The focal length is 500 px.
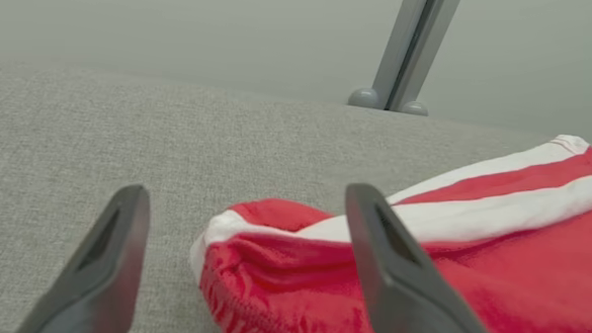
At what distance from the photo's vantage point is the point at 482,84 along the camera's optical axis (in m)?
0.685

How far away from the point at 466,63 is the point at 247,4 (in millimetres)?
293

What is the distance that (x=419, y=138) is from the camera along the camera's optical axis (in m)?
0.336

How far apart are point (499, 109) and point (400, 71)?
0.493 ft

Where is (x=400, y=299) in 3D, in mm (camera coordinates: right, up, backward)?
(16, -21, -79)

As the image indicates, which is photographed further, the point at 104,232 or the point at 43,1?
the point at 43,1

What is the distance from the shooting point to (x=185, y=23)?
2.020 feet

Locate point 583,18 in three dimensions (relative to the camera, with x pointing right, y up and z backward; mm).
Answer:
(356, 184, -636)

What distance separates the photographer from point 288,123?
316 millimetres

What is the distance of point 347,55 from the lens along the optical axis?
661 millimetres

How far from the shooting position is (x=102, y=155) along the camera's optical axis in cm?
24.1

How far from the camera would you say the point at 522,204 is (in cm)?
24.4

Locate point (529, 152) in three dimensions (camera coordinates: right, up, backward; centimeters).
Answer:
(15.0, 0.9, -33.2)

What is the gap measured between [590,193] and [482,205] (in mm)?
74

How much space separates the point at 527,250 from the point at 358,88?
1.585 feet

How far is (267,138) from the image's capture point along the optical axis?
292 millimetres

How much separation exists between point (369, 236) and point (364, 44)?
1.948 feet

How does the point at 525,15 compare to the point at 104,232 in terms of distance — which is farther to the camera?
the point at 525,15

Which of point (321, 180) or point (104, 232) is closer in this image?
point (104, 232)

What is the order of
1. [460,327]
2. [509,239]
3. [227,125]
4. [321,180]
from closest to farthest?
[460,327], [509,239], [321,180], [227,125]

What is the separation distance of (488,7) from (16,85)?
541 mm

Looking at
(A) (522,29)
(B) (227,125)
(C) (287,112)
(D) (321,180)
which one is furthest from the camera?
(A) (522,29)

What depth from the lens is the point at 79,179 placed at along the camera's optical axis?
0.221m
